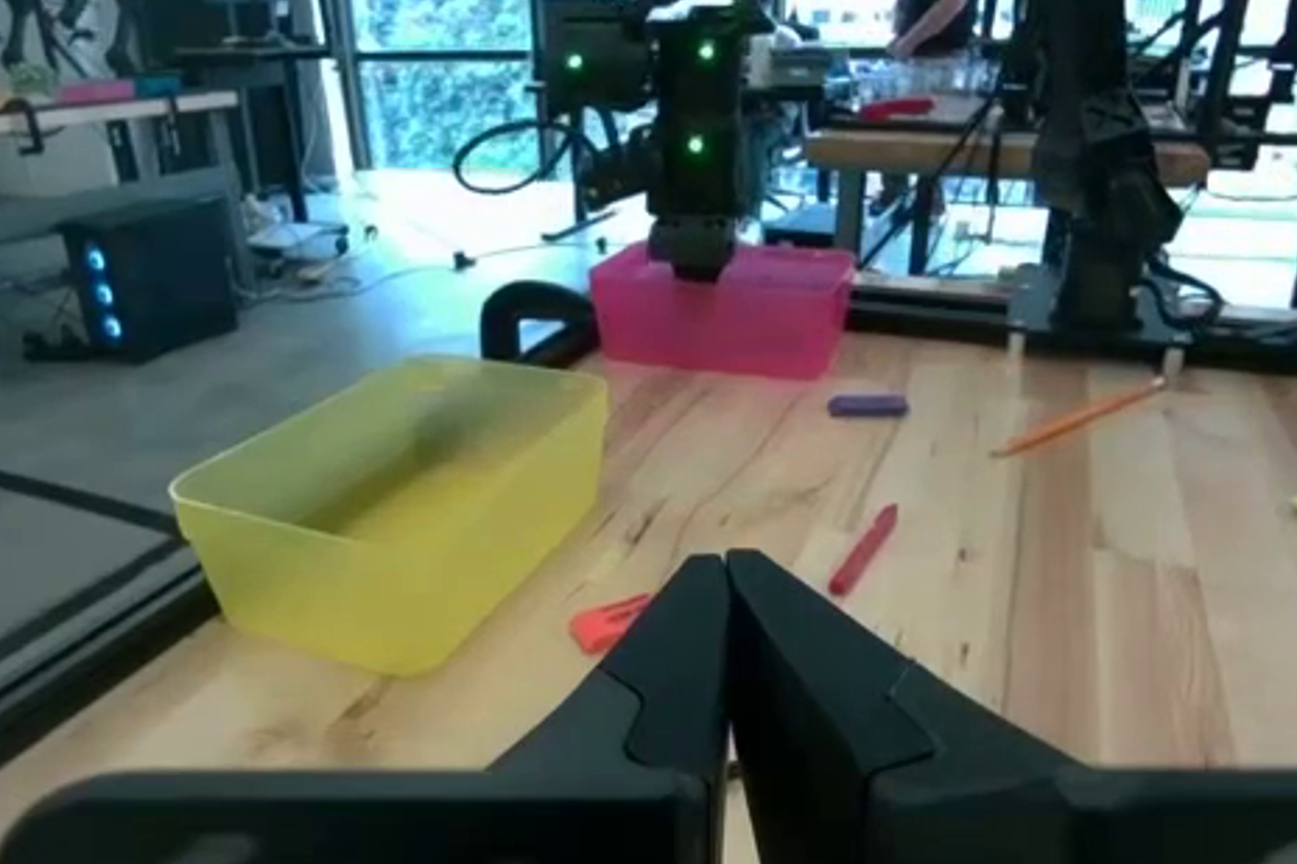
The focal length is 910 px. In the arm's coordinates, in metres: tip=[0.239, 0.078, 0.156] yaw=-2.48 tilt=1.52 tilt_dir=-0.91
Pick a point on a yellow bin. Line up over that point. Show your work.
Yellow bin: pixel (381, 513)
Going straight down, the gripper lands: below the image
Gap right in the image ~ -0.145 m
Gap up in the image ~ 0.327 m
Image right, in the arm's axes = (cos(yaw), sin(yaw)) = (cos(-2.48), sin(-2.48)) = (-0.789, -0.614)
Image up, in the arm's axes = (-sin(yaw), cos(yaw)) = (0.614, -0.789)
Move = gap right * image right + gap up * image up = -0.145 * (-0.789, -0.614) + 0.327 * (0.614, -0.789) = (0.315, -0.169) m
Goal = tip + move = (0.239, 0.078) + (0.315, -0.169) = (0.554, -0.091) m
Length of the move = sqrt(0.315**2 + (-0.169)**2) = 0.357 m
Lined up before moving (within 0.02 m)? 0.357 >= 0.02, so no
